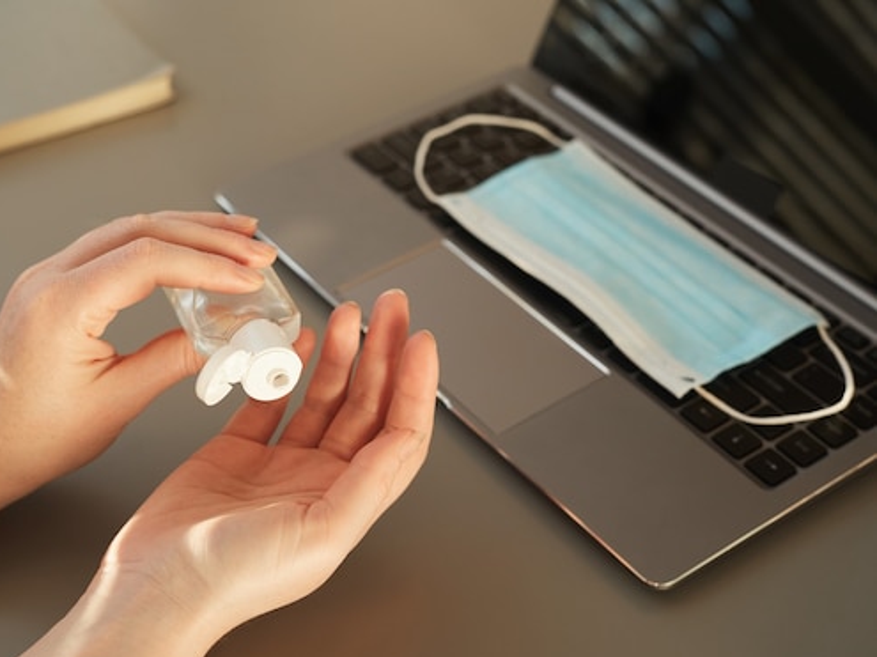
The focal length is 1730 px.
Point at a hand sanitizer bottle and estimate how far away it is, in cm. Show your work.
Location: (241, 339)
Endpoints: (167, 287), (294, 383)
Size in pixels = √((294 − 167)² + (383 − 287)²) = 159 px
Real size ≈ 6.8 cm
Depth = focal length × real size ÷ size in pixels = 1730 × 6.8 ÷ 159 = 74.0 cm
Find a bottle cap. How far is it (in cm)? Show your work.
Location: (252, 365)
Endpoints: (195, 386), (293, 349)
Size in pixels = √((293 − 195)² + (386 − 349)²) = 105 px
Real size ≈ 4.4 cm
Depth = focal length × real size ÷ size in pixels = 1730 × 4.4 ÷ 105 = 72.5 cm
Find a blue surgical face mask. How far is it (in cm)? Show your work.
Location: (631, 264)
Endpoints: (426, 137), (847, 402)
Size in pixels = √((847 − 426)² + (402 − 137)²) = 497 px
Real size ≈ 26.5 cm
Depth = focal length × real size ÷ size in pixels = 1730 × 26.5 ÷ 497 = 92.2 cm
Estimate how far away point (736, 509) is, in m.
0.813
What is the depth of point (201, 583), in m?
0.731
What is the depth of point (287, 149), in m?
1.015
